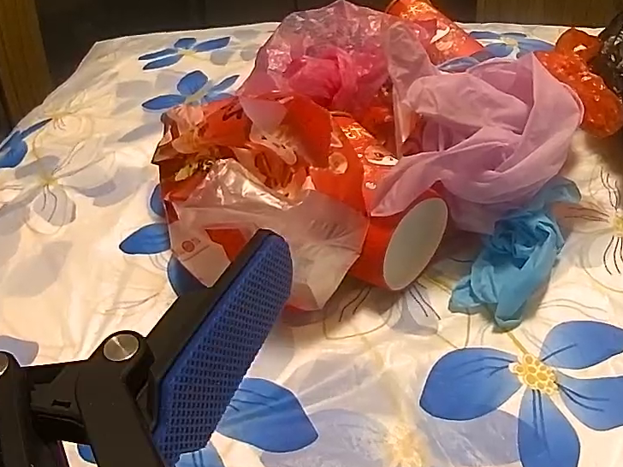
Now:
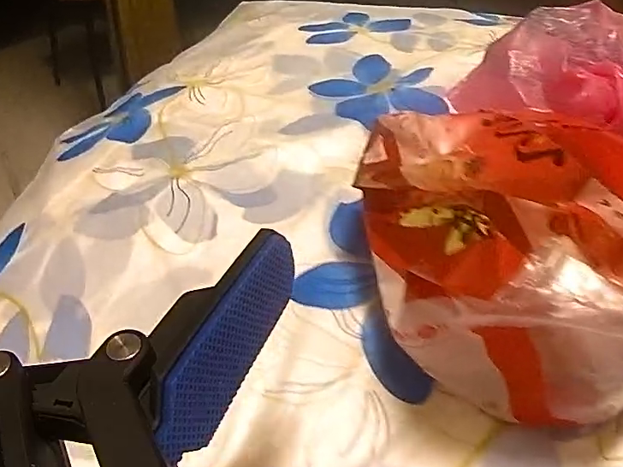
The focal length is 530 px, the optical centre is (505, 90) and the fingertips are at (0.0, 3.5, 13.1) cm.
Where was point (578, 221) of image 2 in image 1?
[265, 157]
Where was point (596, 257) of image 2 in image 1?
[273, 179]
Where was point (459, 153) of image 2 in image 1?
[201, 123]
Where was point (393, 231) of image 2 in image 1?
[172, 186]
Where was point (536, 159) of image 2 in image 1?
[230, 117]
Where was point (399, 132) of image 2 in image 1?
[176, 119]
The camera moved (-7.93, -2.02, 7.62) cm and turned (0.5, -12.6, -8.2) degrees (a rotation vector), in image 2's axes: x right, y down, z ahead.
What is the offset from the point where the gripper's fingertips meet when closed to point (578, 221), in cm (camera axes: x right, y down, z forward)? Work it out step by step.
Same point in image 1: (265, 157)
Lens distortion: too large to triangulate
Estimated depth ≈ 13.7 cm
Right of the camera = (x − centre x) × depth ÷ focal length = (578 − 505) × 13.7 ÷ 530 = 1.9 cm
Down from the camera = (y − centre y) × depth ÷ focal length = (221 − 90) × 13.7 ÷ 530 = 3.4 cm
From the fingertips = (right, down, depth) − fingertips = (1.9, 3.4, 13.7) − (0.0, 3.5, 13.1) = (1.9, -0.1, 0.6) cm
If I closed now, would that point be between the fingertips? maybe
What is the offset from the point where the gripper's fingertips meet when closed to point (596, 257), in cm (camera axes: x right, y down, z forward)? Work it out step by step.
Same point in image 1: (273, 179)
Lens distortion: too large to triangulate
Estimated depth ≈ 12.7 cm
Right of the camera ≈ 2.3 cm
Down from the camera ≈ 4.2 cm
From the fingertips = (right, down, depth) − fingertips = (2.3, 4.2, 12.7) − (0.0, 3.5, 13.1) = (2.3, 0.7, -0.4) cm
If I closed now, would that point be between the fingertips? maybe
